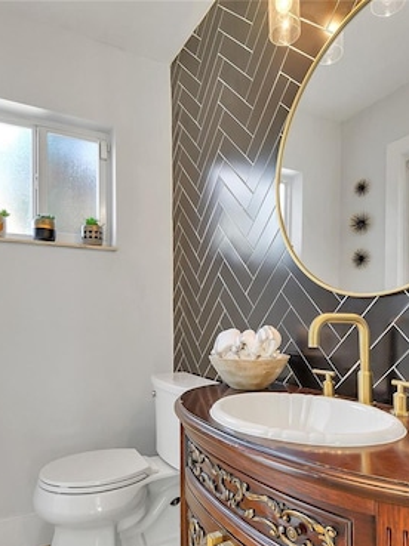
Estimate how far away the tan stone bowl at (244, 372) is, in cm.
116.2
